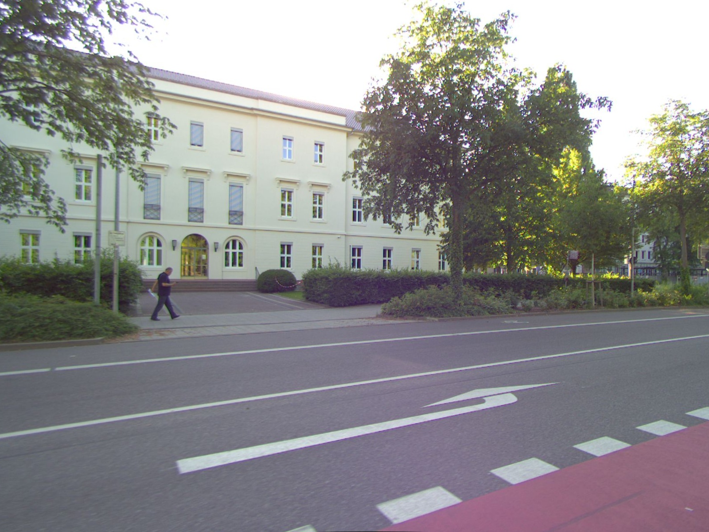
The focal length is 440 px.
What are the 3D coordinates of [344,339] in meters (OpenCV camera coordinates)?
(-0.22, 1.58, 9.78)

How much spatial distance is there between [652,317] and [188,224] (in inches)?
1105

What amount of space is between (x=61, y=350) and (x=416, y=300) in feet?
34.3

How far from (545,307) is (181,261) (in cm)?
2958

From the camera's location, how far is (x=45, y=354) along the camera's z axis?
820cm

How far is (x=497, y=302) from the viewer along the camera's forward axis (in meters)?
17.3

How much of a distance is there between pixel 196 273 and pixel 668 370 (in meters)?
30.1

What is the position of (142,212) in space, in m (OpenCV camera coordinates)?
(-14.27, -3.48, 30.14)

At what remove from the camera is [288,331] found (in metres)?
11.4

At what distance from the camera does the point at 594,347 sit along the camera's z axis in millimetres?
8399

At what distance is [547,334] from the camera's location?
1040cm

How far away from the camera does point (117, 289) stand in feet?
51.4

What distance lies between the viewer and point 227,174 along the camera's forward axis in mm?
32627

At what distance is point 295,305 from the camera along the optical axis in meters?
19.7

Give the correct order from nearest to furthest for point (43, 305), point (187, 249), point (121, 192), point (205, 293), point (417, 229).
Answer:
point (43, 305) → point (205, 293) → point (121, 192) → point (187, 249) → point (417, 229)

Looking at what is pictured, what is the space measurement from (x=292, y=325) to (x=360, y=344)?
4.25m

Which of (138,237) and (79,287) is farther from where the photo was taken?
(138,237)

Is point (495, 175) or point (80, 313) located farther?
point (495, 175)

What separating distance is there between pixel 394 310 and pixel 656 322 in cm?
839

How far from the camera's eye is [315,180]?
35348 mm

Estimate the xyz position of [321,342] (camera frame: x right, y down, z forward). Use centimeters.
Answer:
(-69, 158, 940)

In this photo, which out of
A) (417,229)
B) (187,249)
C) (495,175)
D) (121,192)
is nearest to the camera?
(495,175)
